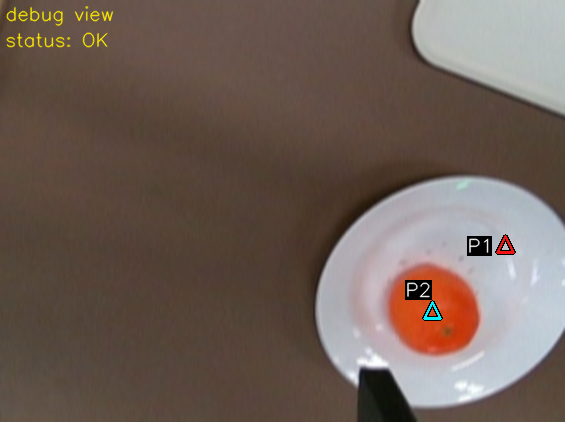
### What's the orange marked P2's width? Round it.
7 cm

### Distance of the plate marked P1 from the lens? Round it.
53 cm

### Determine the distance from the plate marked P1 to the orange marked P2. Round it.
9 cm

